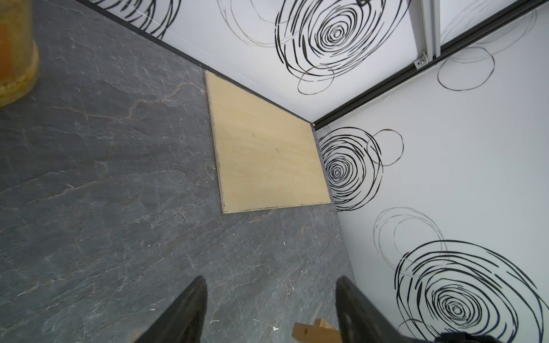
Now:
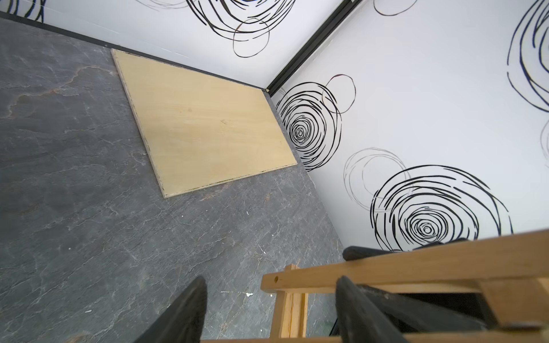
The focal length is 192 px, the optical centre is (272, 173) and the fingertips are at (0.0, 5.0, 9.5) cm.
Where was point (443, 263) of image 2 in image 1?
out of view
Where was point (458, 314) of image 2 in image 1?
out of view
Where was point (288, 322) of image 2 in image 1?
out of view
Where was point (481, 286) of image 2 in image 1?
out of view
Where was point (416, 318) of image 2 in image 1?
out of view
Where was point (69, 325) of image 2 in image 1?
[137, 319]
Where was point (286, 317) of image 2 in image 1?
out of view
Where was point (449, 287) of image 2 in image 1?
out of view
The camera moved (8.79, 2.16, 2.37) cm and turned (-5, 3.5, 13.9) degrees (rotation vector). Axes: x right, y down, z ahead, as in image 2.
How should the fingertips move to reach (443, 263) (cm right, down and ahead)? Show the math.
In image 1: out of view, so can't triangulate
Depth ~ 10.5 cm
Right of the camera ~ 9.4 cm
Down from the camera ~ 4.6 cm
Offset = (right, down, depth) - fingertips = (9.4, 4.6, 10.5) - (0.0, 5.0, 9.5) = (9.4, -0.4, 1.0) cm
Is that point where the fingertips would close? no
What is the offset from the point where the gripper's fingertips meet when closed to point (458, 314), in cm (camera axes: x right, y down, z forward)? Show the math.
In image 1: out of view, so can't triangulate
Depth ~ 11.6 cm
Right of the camera ~ 11.3 cm
Down from the camera ~ 8.0 cm
Offset = (right, down, depth) - fingertips = (11.3, 8.0, 11.6) - (0.0, 5.0, 9.5) = (11.3, 3.0, 2.1) cm
Is that point where the fingertips would close? no
